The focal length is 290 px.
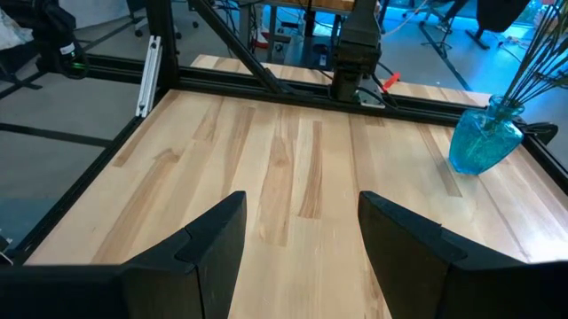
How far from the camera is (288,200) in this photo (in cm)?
40.2

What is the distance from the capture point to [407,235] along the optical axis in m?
0.07

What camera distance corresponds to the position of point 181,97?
57.7 centimetres

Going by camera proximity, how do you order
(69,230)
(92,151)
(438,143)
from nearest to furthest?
(69,230)
(438,143)
(92,151)

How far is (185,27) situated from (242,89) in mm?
3066

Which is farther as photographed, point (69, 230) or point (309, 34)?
point (309, 34)

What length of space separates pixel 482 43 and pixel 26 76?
4.98 m

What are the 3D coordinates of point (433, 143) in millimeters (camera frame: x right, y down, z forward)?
(285, -25, 542)

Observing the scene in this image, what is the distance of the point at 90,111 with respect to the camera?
6.308ft

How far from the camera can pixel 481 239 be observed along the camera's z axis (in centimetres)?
38.2

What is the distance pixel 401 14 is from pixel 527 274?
4.74 meters

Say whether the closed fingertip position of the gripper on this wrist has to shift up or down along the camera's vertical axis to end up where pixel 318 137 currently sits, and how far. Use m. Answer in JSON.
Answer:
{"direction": "up", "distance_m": 0.052}

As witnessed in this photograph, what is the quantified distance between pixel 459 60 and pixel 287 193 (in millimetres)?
3649

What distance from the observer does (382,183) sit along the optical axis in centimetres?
44.5

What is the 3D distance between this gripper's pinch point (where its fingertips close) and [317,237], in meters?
0.27

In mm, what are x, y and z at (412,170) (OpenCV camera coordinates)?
(215, 24, 476)

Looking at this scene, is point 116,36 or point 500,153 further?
point 116,36

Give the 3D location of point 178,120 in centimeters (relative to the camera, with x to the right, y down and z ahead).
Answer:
(-18.7, -6.5, 51.9)

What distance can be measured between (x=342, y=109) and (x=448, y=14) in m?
4.22

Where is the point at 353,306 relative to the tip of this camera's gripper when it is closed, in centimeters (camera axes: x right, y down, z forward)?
(6.4, 13.9, 19.2)

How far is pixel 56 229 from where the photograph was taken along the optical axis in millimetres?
332

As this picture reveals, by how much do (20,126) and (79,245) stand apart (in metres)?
1.99

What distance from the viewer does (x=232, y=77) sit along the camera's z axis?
621 mm

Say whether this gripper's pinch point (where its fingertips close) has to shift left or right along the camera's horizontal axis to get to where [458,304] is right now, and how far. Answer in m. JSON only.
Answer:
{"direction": "right", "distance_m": 0.025}

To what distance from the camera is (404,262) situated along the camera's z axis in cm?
7.7

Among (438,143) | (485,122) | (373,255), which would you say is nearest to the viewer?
(373,255)

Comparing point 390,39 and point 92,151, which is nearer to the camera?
point 92,151
